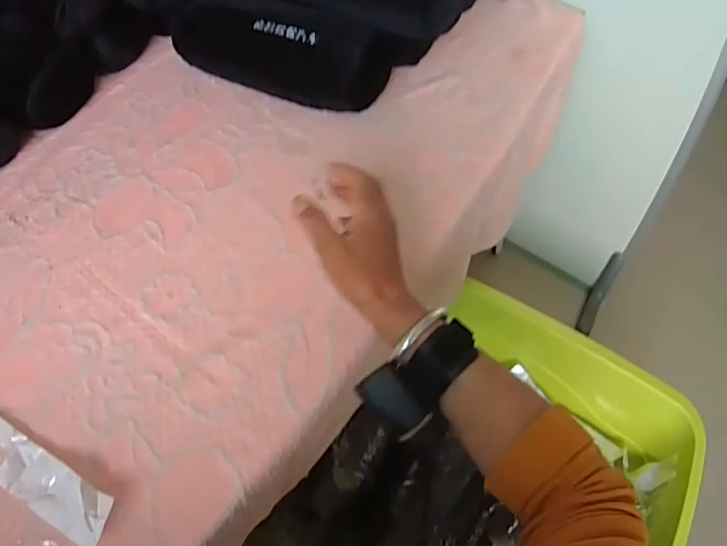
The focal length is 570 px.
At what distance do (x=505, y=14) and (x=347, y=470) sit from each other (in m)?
0.787

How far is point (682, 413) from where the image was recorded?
79.9cm

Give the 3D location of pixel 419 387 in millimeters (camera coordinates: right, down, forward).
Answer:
(42, 82, 402)

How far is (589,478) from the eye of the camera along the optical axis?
33.3cm

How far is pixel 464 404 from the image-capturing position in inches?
15.30

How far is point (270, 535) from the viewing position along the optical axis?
2.948 feet

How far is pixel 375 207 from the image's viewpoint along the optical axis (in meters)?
0.455

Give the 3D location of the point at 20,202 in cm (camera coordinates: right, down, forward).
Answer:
(-38.9, -8.4, 56.0)

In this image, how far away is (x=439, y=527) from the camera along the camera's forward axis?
0.765 meters

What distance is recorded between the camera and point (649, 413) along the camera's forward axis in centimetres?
84.8

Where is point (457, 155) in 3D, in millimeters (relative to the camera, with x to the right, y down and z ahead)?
(115, -137, 657)

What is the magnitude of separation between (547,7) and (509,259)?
2.370 ft

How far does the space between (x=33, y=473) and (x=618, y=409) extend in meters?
0.894

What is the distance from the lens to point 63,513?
36.1cm

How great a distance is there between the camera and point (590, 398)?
3.082ft

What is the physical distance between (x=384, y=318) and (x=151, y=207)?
0.991ft
